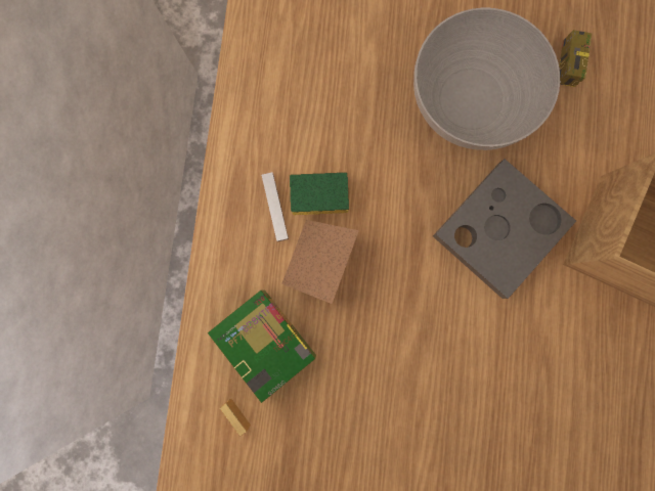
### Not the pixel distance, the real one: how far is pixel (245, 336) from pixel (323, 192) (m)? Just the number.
0.25

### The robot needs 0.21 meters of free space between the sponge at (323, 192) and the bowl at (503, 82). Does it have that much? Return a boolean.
false

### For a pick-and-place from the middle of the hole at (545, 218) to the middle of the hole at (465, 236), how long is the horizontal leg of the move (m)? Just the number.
0.13

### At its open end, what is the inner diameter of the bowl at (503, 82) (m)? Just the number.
0.21

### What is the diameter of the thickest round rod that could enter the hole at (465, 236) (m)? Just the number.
0.04

